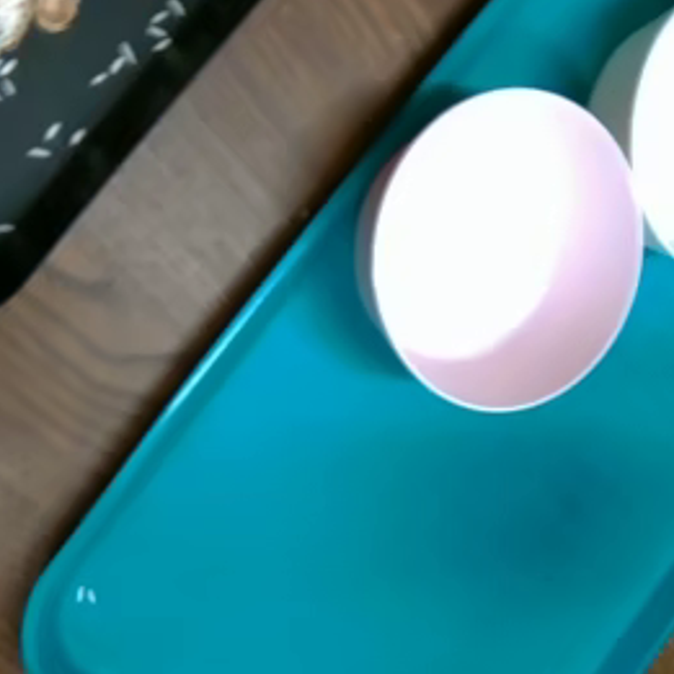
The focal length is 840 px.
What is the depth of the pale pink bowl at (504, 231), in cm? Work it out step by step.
Physical size ≈ 11.5 cm
Edge pixels: (401, 356), (613, 144)
Size in pixels = √((613 - 401)² + (356 - 144)²) = 300 px
Depth = focal length × physical size / size in pixels = 840 × 11.5 / 300 = 32.2 cm
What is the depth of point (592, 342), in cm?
34.5
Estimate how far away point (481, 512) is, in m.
0.399
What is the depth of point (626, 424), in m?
0.426
